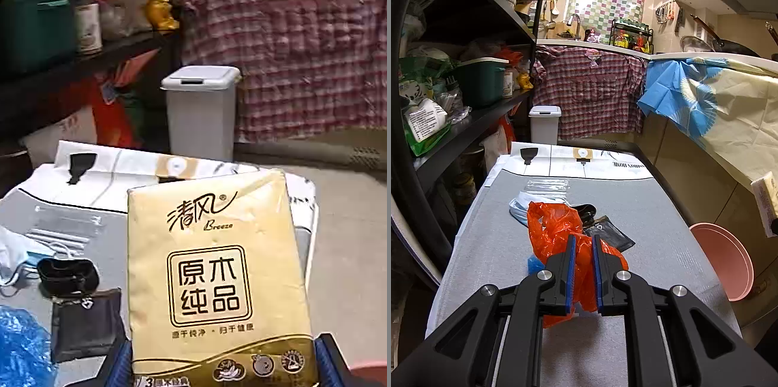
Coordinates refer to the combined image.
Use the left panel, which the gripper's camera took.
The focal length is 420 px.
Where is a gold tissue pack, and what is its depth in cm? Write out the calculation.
Location: (217, 282)
Edge pixels: (128, 297), (304, 284)
Size in the image = sqrt((304 - 128)^2 + (297 - 284)^2) = 176 px
True size ≈ 5.2 cm
Distance from the camera = focal length * true size / size in the image = 420 * 5.2 / 176 = 12.4 cm
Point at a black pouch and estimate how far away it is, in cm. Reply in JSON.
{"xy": [87, 323], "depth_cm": 37.6}
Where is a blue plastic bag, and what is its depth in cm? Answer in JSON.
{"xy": [2, 351], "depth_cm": 31.1}
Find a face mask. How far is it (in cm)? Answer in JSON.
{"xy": [9, 252], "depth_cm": 42.3}
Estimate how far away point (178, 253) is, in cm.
12.5
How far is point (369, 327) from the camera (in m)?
0.802
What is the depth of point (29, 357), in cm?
31.3
